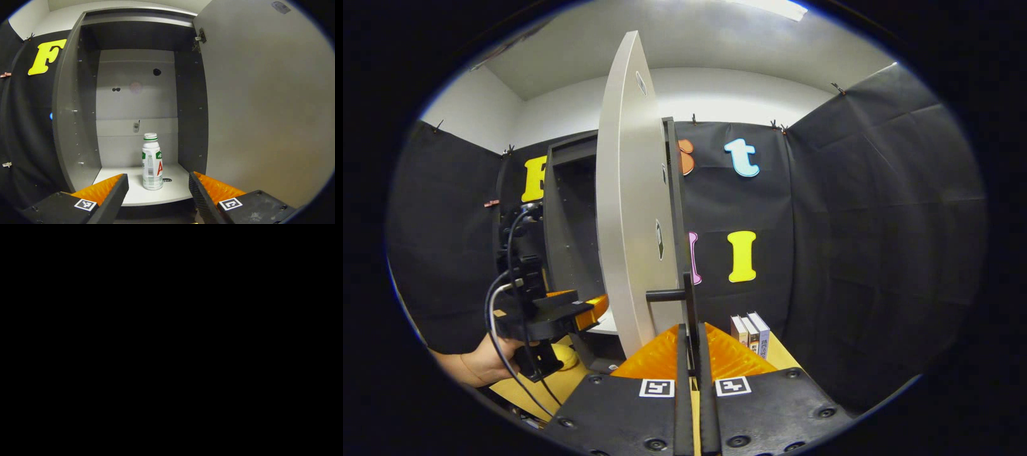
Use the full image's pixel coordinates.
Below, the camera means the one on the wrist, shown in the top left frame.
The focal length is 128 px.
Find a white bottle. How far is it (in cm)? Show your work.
Position in the image: (152, 161)
Edges: (142, 162), (162, 161)
Size in the image = √((162 − 142)² + (162 − 161)²) = 20 px
True size ≈ 5.4 cm
Distance from the camera = focal length × true size ÷ size in the image = 128 × 5.4 ÷ 20 = 34.6 cm
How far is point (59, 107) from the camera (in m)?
0.21
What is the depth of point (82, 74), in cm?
33.4
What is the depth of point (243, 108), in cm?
18.3
